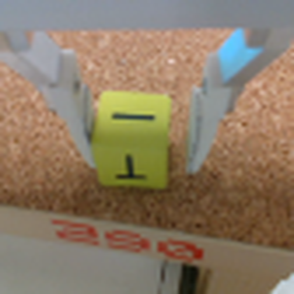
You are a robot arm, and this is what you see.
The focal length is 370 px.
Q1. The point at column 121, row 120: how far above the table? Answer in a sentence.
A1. Relative to the table, the height of the point at column 121, row 120 is 35 mm.

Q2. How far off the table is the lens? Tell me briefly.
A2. The lens's height over the table is 162 mm.

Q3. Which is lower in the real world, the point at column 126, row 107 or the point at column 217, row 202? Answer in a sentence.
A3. Of the point at column 126, row 107 and the point at column 217, row 202, the point at column 217, row 202 is lower.

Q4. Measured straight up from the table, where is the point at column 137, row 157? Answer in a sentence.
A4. Measured up from the table, the point at column 137, row 157 is at 25 mm.

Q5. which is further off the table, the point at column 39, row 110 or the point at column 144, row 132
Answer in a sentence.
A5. The one that's higher is the point at column 144, row 132.

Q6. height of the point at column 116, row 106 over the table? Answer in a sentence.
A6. Measured up from the table, the point at column 116, row 106 is at 35 mm.

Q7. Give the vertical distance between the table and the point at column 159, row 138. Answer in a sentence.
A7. Measured up from the table, the point at column 159, row 138 is at 34 mm.

